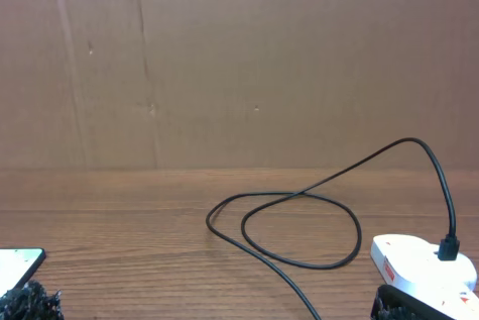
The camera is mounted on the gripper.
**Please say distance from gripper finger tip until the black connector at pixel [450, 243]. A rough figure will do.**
Roughly 12 in

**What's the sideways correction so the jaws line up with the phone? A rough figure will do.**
Left by 10 in

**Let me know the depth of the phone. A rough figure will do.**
Roughly 15 in

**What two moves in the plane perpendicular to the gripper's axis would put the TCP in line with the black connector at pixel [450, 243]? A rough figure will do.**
Right by 8 in / down by 4 in

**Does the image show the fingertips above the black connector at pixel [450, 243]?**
No

